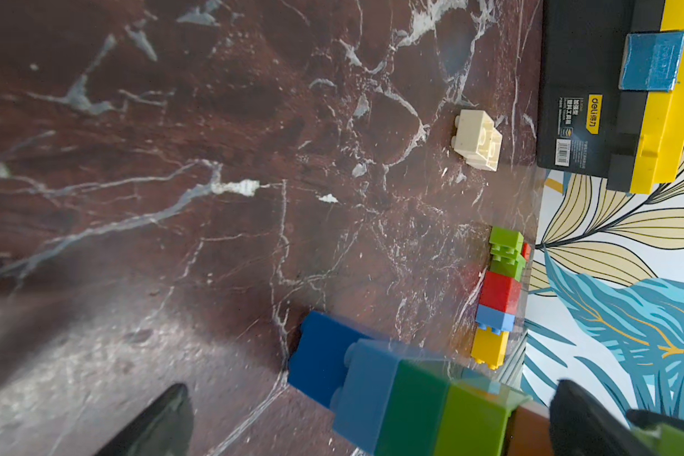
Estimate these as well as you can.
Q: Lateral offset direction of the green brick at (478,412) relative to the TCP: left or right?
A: Right
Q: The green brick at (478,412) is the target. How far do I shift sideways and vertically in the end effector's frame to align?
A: Right 33 millimeters, then down 25 millimeters
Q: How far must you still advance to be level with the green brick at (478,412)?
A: Approx. 12 millimeters
